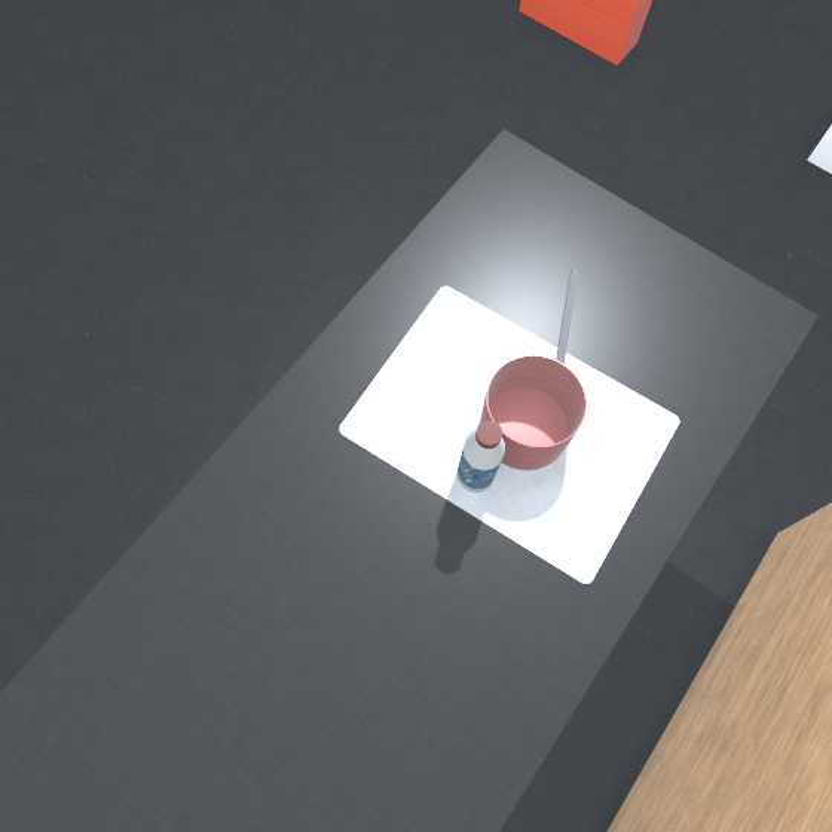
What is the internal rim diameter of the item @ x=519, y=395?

Approximately 12.2 centimetres.

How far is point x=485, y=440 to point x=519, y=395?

Approximately 20.2 centimetres.

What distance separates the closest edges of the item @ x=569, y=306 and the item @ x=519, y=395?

Approximately 2.0 centimetres.

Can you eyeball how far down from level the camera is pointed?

Approximately 67°.

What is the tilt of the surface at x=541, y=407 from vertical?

Approximately 90°.

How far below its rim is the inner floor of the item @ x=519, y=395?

Approximately 8.9 centimetres.

